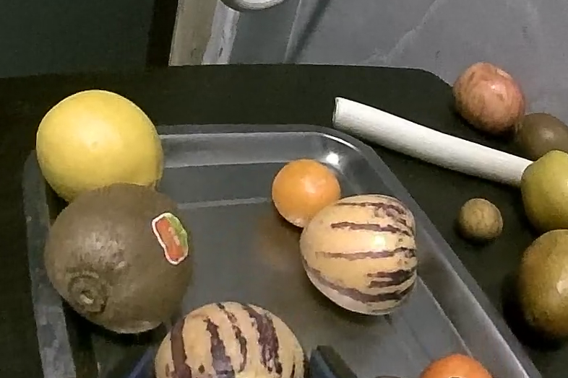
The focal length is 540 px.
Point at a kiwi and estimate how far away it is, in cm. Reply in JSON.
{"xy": [119, 262], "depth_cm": 18.1}
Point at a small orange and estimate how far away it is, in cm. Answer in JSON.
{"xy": [304, 187], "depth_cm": 26.1}
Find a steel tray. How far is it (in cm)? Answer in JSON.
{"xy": [220, 171], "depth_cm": 30.2}
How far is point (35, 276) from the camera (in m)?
0.202
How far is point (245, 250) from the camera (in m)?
0.260
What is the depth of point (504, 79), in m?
0.406
